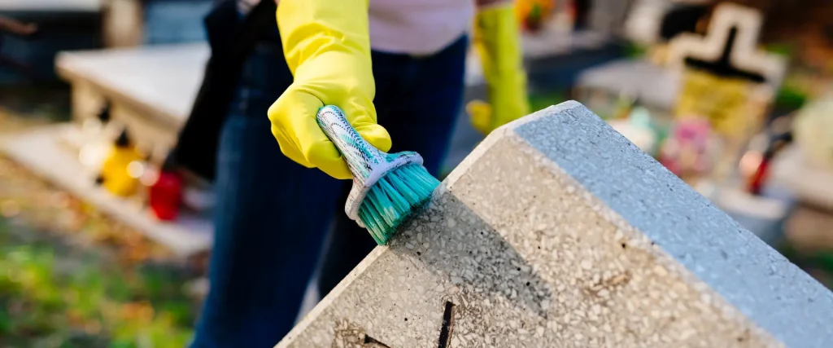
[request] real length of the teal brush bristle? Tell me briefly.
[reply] Best guess, 8.7 cm.
